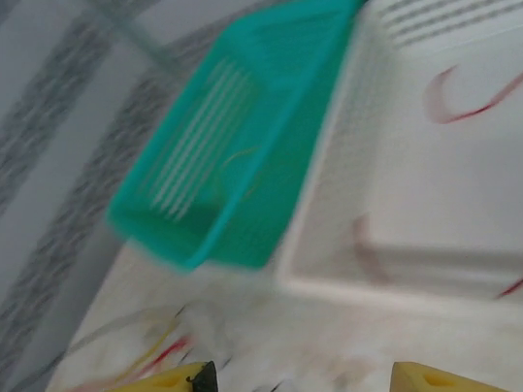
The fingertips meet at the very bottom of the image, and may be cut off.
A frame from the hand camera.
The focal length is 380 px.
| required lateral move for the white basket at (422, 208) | Right. |
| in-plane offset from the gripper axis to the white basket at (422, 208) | Right: 114 millimetres, then down: 58 millimetres. |
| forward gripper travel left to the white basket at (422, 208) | 263 millimetres. |
